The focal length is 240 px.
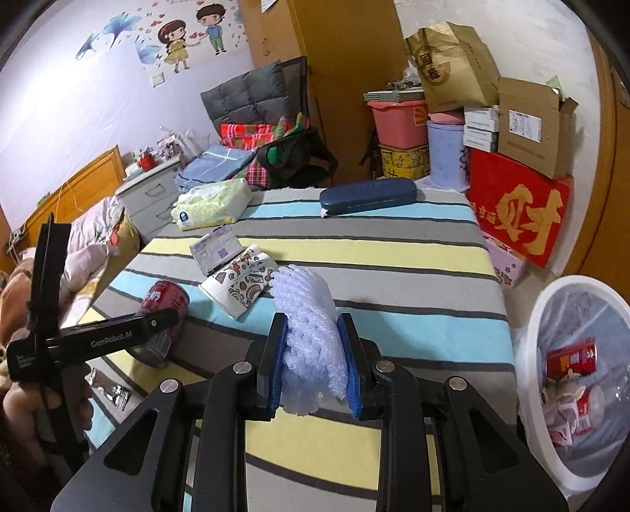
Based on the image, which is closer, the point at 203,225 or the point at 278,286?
the point at 278,286

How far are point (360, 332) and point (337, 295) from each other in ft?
0.160

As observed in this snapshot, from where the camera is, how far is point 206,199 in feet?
1.249

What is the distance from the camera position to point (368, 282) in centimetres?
23.4

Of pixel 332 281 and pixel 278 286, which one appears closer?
pixel 278 286

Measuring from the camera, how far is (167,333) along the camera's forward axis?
19.2cm

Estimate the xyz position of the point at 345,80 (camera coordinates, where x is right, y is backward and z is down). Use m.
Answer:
(0.147, -0.778, -0.743)

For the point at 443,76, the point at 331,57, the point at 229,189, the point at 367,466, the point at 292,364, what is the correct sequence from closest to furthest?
1. the point at 292,364
2. the point at 367,466
3. the point at 229,189
4. the point at 443,76
5. the point at 331,57

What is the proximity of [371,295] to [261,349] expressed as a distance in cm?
15.2

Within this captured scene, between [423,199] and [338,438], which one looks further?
[423,199]

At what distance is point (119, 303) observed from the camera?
29.1 cm

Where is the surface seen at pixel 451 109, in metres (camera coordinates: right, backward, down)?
(0.498, -0.617, -0.537)

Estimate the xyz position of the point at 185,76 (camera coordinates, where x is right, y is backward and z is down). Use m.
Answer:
(-0.788, -1.054, -1.180)

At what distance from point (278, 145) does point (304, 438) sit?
27.26 inches

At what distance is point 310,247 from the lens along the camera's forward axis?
0.299 m

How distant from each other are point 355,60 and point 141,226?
1.294 m

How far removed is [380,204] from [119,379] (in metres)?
0.407

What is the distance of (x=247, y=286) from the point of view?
0.801ft

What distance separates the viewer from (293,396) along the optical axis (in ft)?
0.286

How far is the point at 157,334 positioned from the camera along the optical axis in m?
0.174

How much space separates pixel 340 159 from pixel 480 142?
1.944 ft

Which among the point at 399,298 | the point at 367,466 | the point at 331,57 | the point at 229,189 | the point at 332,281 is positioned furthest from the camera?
the point at 331,57

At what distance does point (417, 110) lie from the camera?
73.8cm
